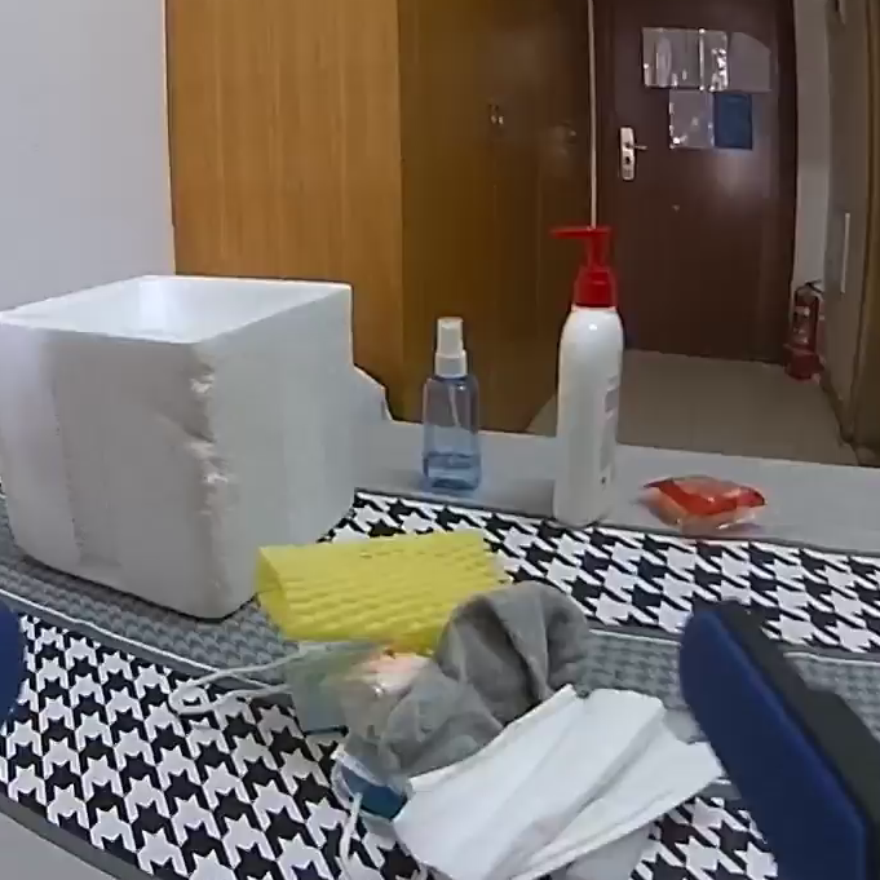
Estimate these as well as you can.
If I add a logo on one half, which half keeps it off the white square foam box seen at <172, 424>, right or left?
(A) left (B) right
B
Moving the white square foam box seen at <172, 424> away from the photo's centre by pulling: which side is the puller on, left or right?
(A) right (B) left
B
